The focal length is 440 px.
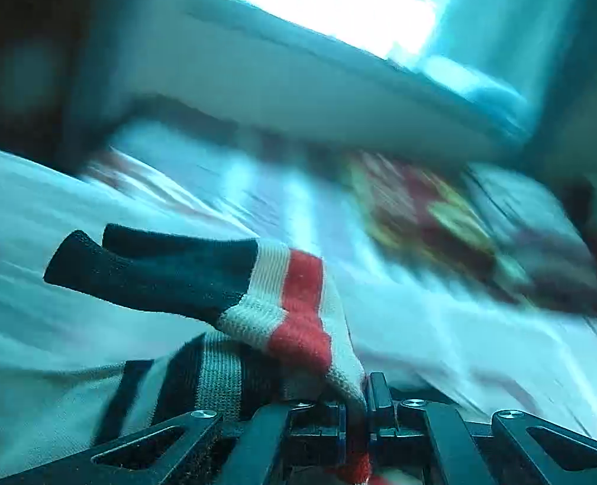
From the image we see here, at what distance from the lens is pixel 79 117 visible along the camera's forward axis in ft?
5.42

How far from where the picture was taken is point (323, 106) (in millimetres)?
1879

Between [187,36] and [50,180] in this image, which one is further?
[187,36]

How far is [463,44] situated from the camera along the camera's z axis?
1990 mm

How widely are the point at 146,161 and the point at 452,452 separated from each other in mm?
1296

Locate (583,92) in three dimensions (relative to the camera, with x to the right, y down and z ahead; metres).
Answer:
(1.378, -0.785, 1.777)

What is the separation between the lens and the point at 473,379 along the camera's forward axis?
42.8cm

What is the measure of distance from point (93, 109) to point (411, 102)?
1.39 metres

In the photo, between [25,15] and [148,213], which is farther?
[25,15]

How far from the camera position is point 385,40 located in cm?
193.6

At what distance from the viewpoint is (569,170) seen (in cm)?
198.4

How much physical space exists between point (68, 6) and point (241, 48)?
2.710 ft

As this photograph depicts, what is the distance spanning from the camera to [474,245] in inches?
53.85

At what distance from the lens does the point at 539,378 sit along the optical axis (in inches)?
18.53

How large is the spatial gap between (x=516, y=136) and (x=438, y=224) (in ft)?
3.12

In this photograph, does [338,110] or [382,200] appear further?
[338,110]

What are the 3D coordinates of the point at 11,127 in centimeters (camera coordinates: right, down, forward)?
(-139.2, -57.0, 174.9)

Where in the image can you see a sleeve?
(290,317)
